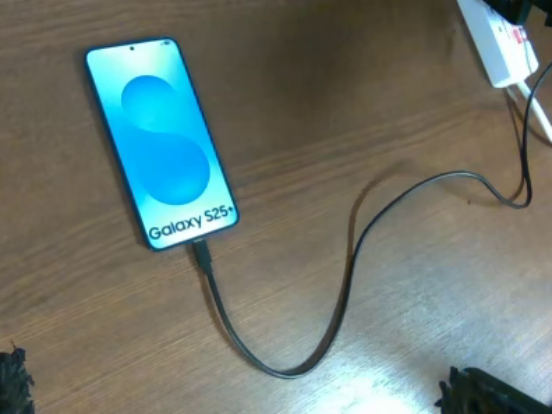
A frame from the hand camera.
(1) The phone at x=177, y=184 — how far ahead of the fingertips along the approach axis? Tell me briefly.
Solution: Approx. 9.9 inches.
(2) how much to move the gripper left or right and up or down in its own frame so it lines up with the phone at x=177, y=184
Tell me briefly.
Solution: Go 2.0 inches left and 1.9 inches down.
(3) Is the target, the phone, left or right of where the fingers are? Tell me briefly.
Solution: Left, that's it.
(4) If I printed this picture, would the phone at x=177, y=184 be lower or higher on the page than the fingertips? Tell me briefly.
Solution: In the picture, the phone at x=177, y=184 appears higher than the fingertips.
